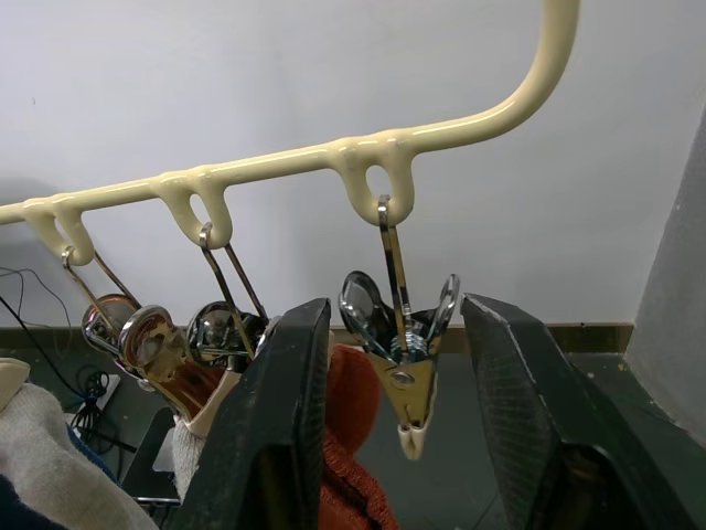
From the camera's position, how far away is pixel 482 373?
0.094 meters

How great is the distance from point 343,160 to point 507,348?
72 millimetres

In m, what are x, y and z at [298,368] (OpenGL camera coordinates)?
(-0.009, -0.017, -0.071)

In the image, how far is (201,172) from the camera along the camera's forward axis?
0.142 m

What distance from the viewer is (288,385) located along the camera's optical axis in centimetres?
6.8

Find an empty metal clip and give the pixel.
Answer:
[399,364]

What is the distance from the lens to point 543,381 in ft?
0.220

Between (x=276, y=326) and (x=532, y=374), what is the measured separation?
0.047 m

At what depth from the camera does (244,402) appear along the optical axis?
67 millimetres

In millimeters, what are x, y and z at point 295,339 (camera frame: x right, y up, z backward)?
(-11, -14, -78)

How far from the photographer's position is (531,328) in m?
0.078

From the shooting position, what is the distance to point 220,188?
0.473 ft

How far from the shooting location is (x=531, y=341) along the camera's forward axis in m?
0.075
